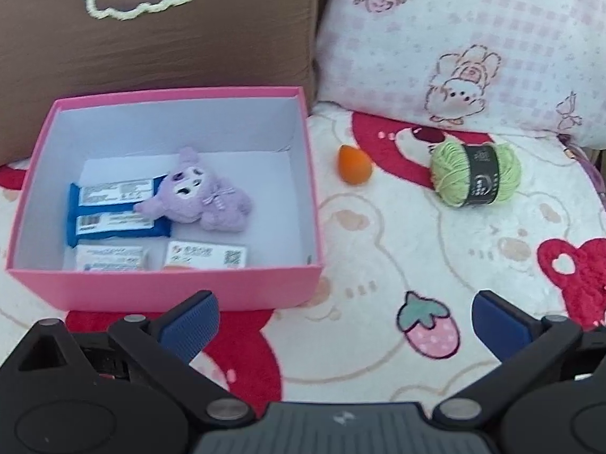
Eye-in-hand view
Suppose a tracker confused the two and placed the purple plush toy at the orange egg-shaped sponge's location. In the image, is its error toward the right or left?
right
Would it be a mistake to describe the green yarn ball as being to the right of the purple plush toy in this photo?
no
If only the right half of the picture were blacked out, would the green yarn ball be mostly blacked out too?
yes
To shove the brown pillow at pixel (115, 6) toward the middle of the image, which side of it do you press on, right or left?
left
